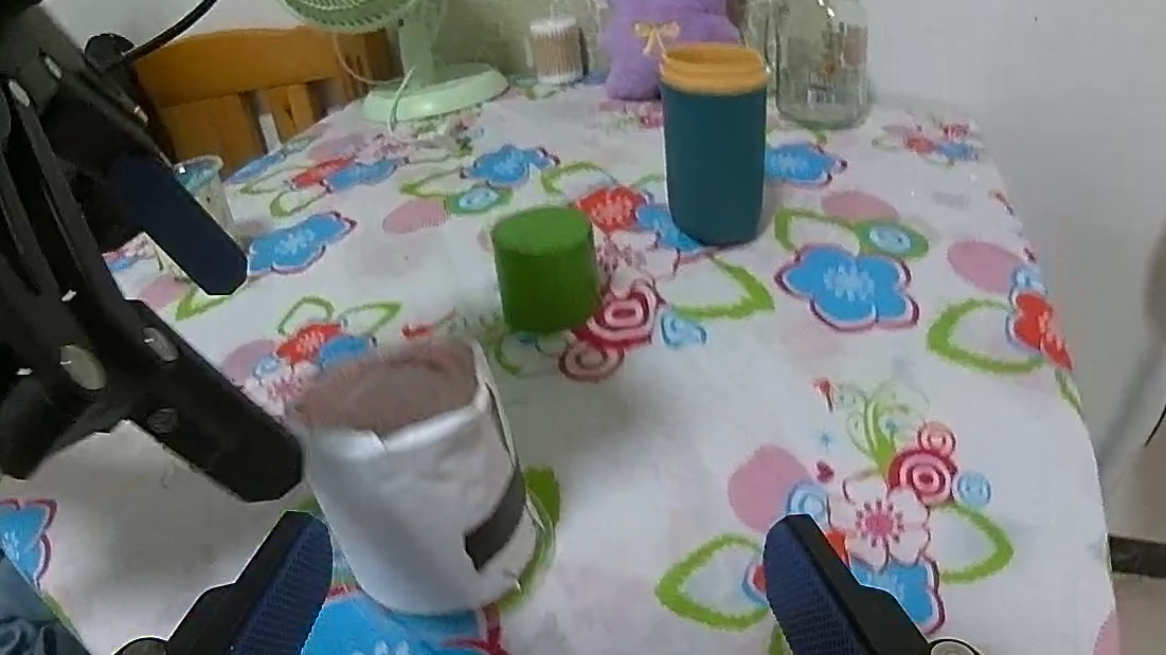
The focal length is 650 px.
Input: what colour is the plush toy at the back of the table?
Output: The plush toy is purple.
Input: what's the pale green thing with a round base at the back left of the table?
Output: a fan
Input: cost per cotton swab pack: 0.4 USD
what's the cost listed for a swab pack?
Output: 0.4 USD
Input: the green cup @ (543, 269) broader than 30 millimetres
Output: yep
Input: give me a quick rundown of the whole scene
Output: A table with a floral cloth holds a white-wrapped cylindrical container, a green cylinder and a tumbler with a contrasting lid. A fan, a plush toy and a clear glass jar sit toward the back. Black gripper parts show at the left and bottom of the view, and there's a wooden chair behind the table.
